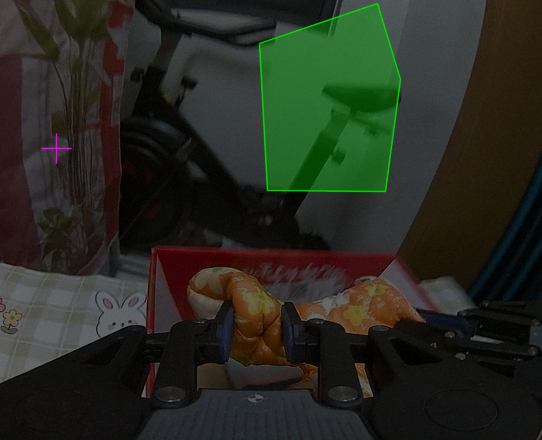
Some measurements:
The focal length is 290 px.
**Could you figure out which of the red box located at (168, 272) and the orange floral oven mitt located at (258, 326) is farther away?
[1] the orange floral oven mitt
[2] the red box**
[2] the red box

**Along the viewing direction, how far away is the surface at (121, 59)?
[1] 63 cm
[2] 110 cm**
[1] 63 cm

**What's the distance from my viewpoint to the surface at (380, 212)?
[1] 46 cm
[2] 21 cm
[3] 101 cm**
[3] 101 cm

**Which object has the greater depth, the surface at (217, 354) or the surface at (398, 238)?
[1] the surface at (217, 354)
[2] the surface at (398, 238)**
[2] the surface at (398, 238)

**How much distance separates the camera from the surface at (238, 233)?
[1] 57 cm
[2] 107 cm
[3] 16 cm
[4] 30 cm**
[2] 107 cm

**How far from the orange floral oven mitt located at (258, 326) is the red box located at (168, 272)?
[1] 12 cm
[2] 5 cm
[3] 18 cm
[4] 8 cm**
[3] 18 cm

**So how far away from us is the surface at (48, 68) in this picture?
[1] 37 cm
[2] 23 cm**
[1] 37 cm

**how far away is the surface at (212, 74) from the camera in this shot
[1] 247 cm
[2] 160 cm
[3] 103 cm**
[3] 103 cm

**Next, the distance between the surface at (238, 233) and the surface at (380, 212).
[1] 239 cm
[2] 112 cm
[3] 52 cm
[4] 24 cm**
[3] 52 cm

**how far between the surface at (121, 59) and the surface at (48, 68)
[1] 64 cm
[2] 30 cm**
[2] 30 cm

